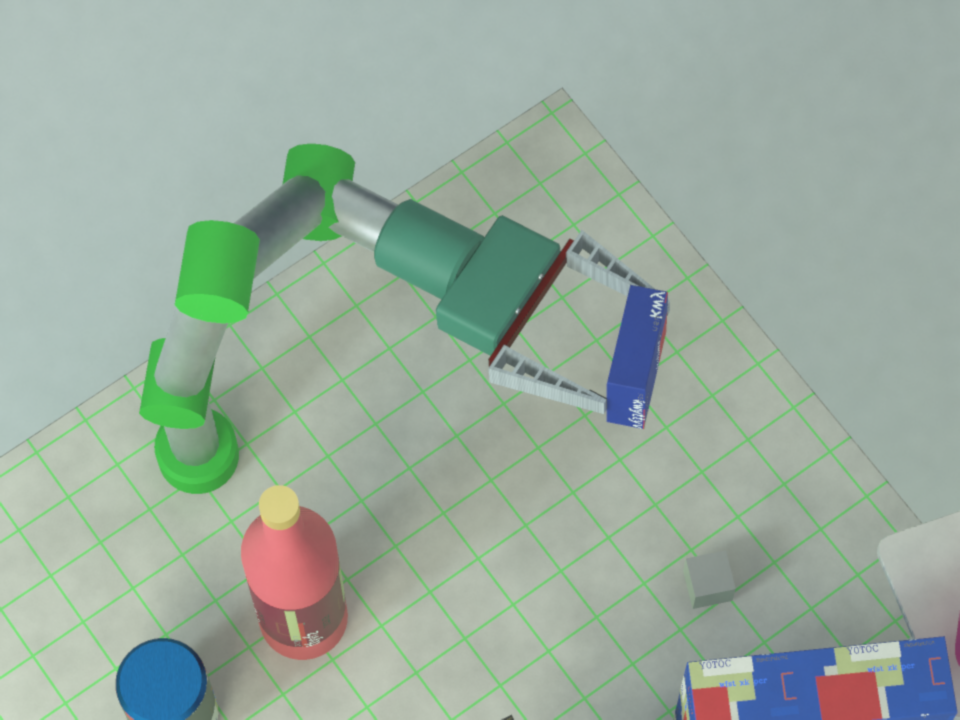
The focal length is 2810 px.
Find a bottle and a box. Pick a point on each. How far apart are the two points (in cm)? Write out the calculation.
Bottle: pixel (294, 577), depth ≈ 219.0 cm
Box: pixel (637, 356), depth ≈ 207.2 cm
Difference in the image plane ≈ 31.3 cm
Depth difference = 219.0 - 207.2 = 11.8 cm
Straight-line distance = sqrt(difference in the image plane^2 + depth difference^2) = sqrt(31.3^2 + 11.8^2) = 33.5 cm
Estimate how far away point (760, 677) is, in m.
2.047
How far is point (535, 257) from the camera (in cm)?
213.2
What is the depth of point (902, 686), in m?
2.044
